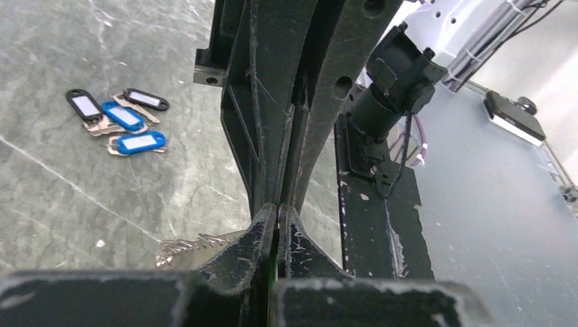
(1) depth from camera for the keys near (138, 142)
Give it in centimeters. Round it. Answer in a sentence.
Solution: The keys near (138, 142) sits 34 cm from the camera.
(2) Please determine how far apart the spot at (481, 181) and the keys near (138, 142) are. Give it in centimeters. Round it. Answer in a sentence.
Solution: Measured point to point, the spot at (481, 181) and the keys near (138, 142) are 52 cm apart.
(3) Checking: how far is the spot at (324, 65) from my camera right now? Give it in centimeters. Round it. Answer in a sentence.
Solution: The z-distance from the camera to the spot at (324, 65) is 13 cm.
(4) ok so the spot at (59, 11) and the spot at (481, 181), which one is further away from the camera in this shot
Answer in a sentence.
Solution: Out of the spot at (59, 11) and the spot at (481, 181), the one further from the camera is the spot at (481, 181).
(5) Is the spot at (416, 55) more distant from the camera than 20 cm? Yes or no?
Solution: yes
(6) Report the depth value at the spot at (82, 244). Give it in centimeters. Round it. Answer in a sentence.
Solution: Relative to the camera, the spot at (82, 244) sits at a depth of 27 cm.
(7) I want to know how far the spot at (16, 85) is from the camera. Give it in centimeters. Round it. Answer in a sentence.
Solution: The spot at (16, 85) has a depth from the camera of 34 cm.
